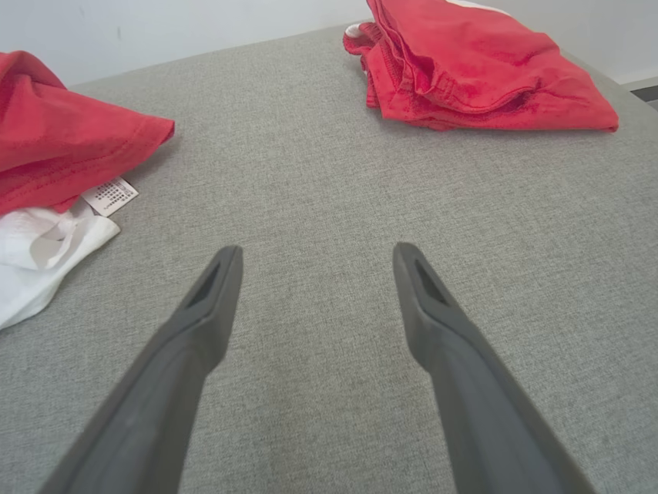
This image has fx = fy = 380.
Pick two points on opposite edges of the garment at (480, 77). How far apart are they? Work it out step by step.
Physical size ≈ 20.9 cm
Opposite edges: (346, 30), (617, 126)
Size in pixels = √((617 - 346)² + (126 - 30)²) = 288 px
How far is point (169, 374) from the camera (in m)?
0.069
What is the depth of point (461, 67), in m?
0.254
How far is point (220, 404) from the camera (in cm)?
16.5
